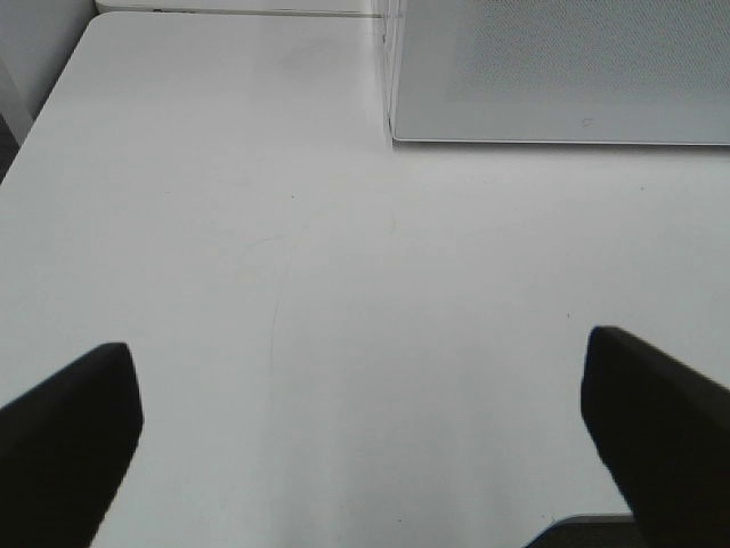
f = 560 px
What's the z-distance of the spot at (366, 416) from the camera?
36.4 cm
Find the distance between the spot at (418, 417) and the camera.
36.5 cm
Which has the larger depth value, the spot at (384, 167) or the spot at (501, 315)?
the spot at (384, 167)
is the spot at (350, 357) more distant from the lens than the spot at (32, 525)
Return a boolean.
true
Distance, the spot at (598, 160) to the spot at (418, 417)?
31.1 cm
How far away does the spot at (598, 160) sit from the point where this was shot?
52.8 cm
